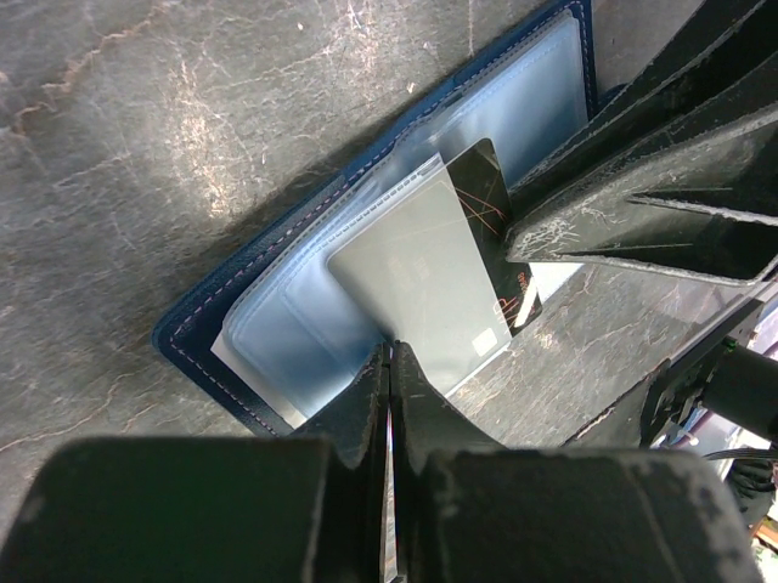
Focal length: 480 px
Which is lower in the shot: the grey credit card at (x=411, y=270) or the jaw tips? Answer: the jaw tips
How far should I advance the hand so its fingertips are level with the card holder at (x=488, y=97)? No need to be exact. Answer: 5 cm
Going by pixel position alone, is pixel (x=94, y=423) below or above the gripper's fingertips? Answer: below
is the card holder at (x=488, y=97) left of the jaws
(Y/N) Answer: N
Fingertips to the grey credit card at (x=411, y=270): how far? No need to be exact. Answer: 3 cm
